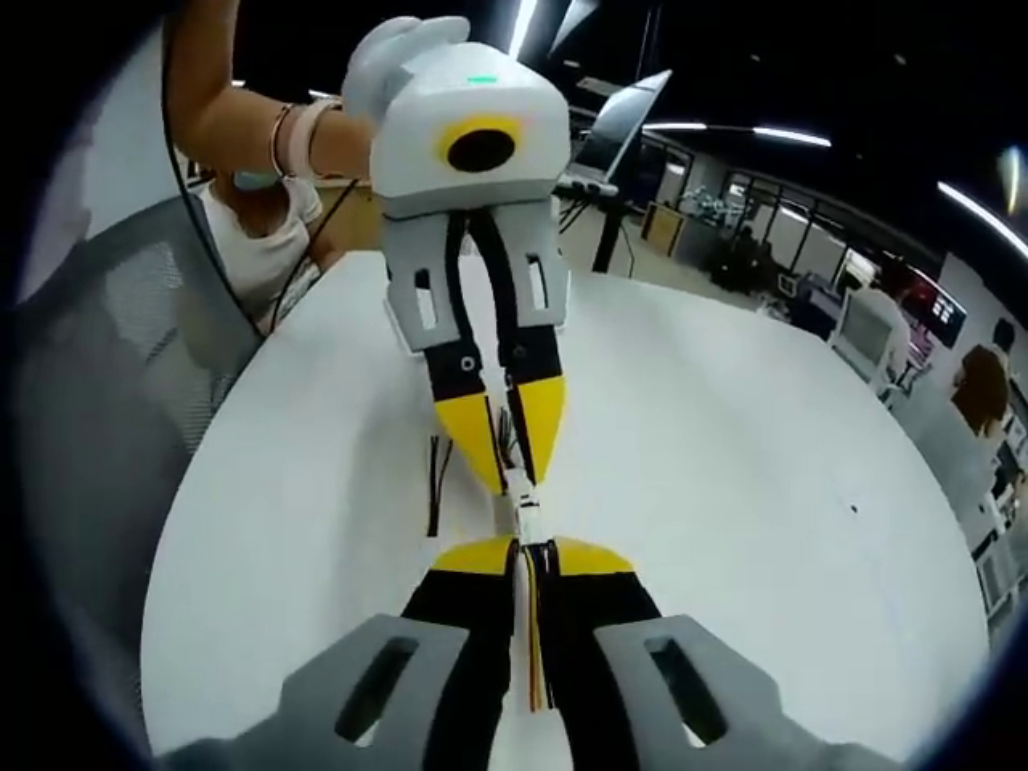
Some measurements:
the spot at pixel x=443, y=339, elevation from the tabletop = 0.097 m.
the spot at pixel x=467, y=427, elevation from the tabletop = 0.070 m.
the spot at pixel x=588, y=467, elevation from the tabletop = 0.000 m.
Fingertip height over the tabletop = 0.050 m.
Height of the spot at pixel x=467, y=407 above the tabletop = 0.077 m.
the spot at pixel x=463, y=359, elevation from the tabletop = 0.091 m.
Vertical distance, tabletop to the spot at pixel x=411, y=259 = 0.122 m.
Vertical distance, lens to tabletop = 0.169 m.
